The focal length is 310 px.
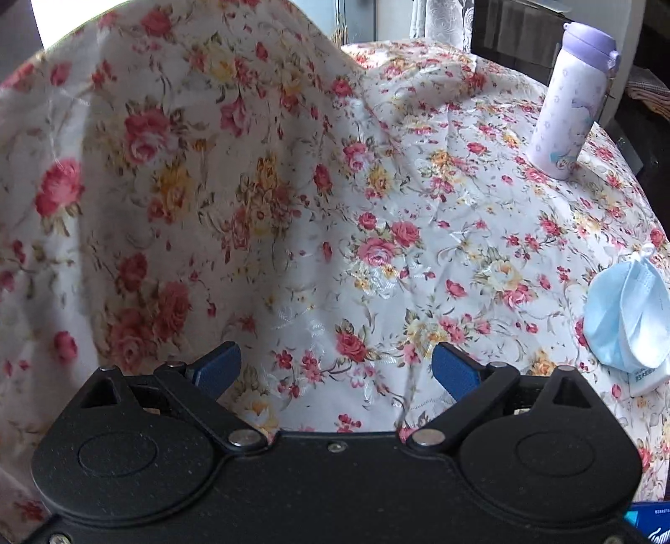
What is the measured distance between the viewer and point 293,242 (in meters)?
0.21

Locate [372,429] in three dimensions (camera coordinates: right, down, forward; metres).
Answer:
(0.019, 0.089, 0.161)

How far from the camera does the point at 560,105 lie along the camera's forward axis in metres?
0.22

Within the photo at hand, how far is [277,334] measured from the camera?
194 mm

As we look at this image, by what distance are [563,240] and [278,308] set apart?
0.820 ft

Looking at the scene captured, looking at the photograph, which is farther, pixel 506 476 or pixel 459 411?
pixel 459 411

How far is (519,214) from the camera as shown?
247mm

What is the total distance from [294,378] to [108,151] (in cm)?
15.8

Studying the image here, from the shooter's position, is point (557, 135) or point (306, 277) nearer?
point (306, 277)

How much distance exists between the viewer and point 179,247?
13.7 centimetres

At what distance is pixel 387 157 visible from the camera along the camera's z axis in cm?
26.5

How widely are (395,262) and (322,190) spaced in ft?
0.26

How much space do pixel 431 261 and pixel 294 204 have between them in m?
0.11

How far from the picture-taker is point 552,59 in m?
0.48

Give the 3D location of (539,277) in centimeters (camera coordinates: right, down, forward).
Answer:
(15.9, 0.3, 21.0)

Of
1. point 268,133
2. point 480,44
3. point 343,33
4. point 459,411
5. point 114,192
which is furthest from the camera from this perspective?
point 343,33

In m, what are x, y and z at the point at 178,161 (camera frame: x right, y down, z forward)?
(-0.076, -0.054, 0.129)

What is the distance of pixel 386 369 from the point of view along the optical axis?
182 mm

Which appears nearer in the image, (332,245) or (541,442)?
(541,442)

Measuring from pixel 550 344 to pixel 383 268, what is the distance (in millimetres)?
137

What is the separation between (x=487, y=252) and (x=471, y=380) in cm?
15.7

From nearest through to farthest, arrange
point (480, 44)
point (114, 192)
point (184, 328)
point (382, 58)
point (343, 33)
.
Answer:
point (114, 192)
point (184, 328)
point (382, 58)
point (480, 44)
point (343, 33)

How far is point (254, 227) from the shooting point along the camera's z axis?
7.80 inches
